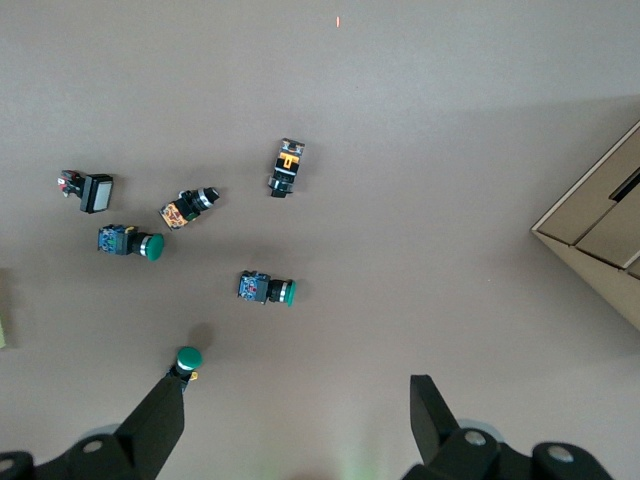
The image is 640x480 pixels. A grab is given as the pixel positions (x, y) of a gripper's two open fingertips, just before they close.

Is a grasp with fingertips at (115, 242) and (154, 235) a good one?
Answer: No

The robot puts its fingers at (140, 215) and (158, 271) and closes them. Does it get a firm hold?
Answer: Yes

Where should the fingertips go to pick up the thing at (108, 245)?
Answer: [[133, 257], [136, 219]]

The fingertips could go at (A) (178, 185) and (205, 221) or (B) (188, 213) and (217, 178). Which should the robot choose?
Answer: A

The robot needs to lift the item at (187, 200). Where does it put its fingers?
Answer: [[177, 186], [205, 220]]

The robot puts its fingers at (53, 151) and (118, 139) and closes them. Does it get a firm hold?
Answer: No

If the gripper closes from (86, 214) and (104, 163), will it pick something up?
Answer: Yes

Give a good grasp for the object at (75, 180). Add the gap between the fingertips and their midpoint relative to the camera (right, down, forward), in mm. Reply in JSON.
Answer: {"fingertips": [[56, 174], [116, 196]], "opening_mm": 83, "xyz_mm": [-319, -76, 519]}

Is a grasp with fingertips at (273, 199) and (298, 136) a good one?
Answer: Yes

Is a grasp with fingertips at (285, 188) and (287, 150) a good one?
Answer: No

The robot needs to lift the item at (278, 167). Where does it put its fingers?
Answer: [[268, 165], [304, 174]]

